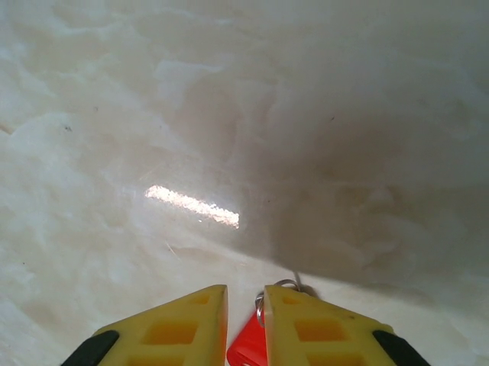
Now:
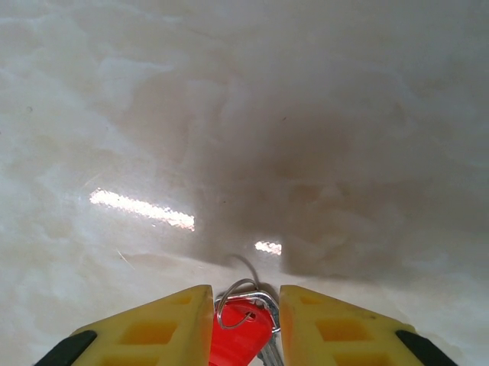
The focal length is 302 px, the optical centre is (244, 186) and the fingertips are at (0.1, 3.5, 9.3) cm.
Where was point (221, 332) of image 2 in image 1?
[260, 330]
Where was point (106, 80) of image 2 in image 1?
[161, 82]
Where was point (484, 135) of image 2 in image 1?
out of view
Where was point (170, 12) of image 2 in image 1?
[222, 15]
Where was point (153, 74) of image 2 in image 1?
[204, 75]
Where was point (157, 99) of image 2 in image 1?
[207, 99]
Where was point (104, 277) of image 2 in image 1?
[153, 267]
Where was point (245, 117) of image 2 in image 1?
[292, 116]
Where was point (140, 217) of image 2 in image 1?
[188, 212]
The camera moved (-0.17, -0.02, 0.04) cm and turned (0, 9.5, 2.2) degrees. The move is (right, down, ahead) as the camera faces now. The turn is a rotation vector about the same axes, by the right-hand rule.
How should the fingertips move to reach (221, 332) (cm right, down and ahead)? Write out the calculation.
Same point in image 1: (260, 330)
Lens distortion: small
Without the rotation = (260, 330) rotated by (0, -9.5, -2.2) degrees = (215, 331)
Shift in x = 215 - 221 = -6 px, too small to triangulate
Estimated depth ≈ 10.8 cm
Right of the camera = (x - centre x) × depth / focal length = (221 - 244) × 10.8 / 302 = -0.8 cm
Down from the camera = (y - centre y) × depth / focal length = (332 - 186) × 10.8 / 302 = 5.2 cm
From the fingertips = (right, down, depth) - fingertips = (-0.8, 5.2, 10.8) - (0.1, 3.5, 9.3) = (-0.9, 1.7, 1.5) cm
Between the fingers? no
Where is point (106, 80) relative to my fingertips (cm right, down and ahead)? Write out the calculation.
Same point in image 1: (161, 82)
Lens distortion: small
Without the rotation = (161, 82) rotated by (0, -9.5, -2.2) degrees = (100, 80)
Shift in x = 100 - 106 = -6 px, too small to triangulate
Estimated depth ≈ 8.8 cm
Right of the camera = (x - centre x) × depth / focal length = (106 - 244) × 8.8 / 302 = -4.0 cm
Down from the camera = (y - centre y) × depth / focal length = (80 - 186) × 8.8 / 302 = -3.1 cm
From the fingertips = (right, down, depth) - fingertips = (-4.0, -3.1, 8.8) - (0.1, 3.5, 9.3) = (-4.1, -6.6, -0.5) cm
Between the fingers? no
